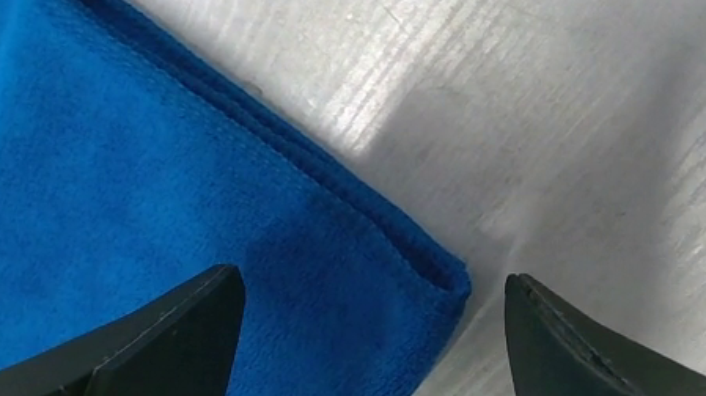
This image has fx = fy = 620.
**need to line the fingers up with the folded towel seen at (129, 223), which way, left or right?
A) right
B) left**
B) left

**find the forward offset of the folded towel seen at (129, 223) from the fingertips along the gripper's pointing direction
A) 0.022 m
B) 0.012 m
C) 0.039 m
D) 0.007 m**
A) 0.022 m

